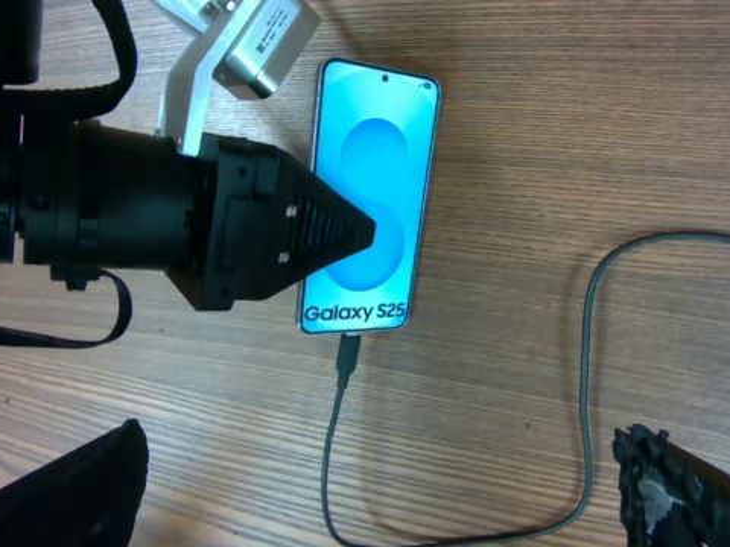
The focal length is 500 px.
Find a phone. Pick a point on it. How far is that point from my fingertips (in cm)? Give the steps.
Where the fingertips would meet: pixel (383, 453), depth ~ 9.5 cm
Phone: pixel (377, 111), depth ~ 25.9 cm
Ahead = object depth - fingertip depth = 25.9 - 9.5 = 16.4 cm
Right of the fingertips ~ -0.3 cm
Down from the fingertips ~ -12.0 cm
Total distance = sqrt(ahead**2 + right**2 + down**2) = sqrt(16.4**2 + (-0.3)**2 + (-12.0)**2) = 20.3 cm
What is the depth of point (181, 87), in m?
0.195
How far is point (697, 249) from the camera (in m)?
0.258
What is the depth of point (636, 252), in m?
0.266
